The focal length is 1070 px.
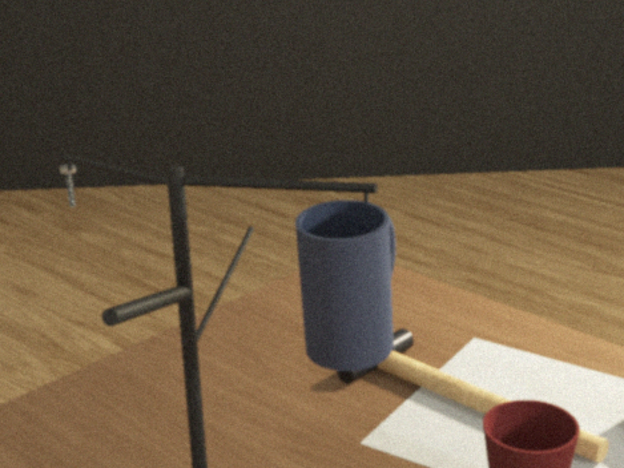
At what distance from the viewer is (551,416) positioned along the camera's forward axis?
39.91 inches

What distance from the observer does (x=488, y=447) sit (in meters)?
0.98

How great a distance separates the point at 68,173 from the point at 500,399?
534mm

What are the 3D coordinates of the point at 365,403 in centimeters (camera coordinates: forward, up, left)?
(120.5, -19.1, -6.0)

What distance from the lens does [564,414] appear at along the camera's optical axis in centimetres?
100.1

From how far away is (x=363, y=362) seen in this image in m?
0.79

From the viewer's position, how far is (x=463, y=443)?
1124mm

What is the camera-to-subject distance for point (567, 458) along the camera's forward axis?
0.96 m

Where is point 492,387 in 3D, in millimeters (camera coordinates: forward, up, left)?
(1225, -178, -209)

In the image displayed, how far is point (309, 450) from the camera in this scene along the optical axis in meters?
1.13

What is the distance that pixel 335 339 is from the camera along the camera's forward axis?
78.3 cm

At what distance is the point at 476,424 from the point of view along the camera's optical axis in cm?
115.6

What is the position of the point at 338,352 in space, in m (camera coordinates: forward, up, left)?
(0.787, -0.088, -0.020)
